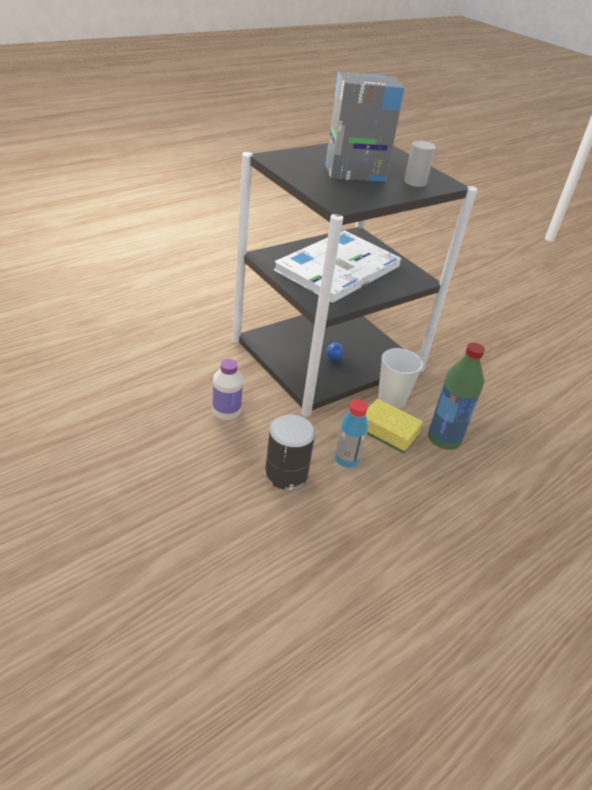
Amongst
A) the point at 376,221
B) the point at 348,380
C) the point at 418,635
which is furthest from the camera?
the point at 376,221

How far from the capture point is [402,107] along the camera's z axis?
2.815 meters

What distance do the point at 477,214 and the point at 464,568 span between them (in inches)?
53.17

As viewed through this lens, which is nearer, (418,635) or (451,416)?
(418,635)

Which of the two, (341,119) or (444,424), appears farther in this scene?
(444,424)

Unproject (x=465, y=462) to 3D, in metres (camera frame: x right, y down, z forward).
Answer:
(0.309, 0.123, 1.205)

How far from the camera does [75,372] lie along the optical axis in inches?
50.37

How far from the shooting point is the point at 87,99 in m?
2.472

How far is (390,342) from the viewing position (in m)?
1.441

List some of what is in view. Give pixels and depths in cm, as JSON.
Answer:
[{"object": "sponge", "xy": [392, 426], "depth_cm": 120.3}, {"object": "cup", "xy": [397, 381], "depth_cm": 124.2}]

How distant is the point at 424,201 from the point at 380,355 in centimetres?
38.6

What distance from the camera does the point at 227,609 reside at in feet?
3.046

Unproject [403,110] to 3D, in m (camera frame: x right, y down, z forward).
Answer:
(0.452, -1.194, 2.783)

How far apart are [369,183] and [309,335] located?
15.71 inches

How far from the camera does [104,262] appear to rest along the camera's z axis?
5.243 feet

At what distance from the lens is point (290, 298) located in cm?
118.4

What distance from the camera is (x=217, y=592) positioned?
0.947 meters

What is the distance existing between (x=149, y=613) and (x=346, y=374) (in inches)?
24.65
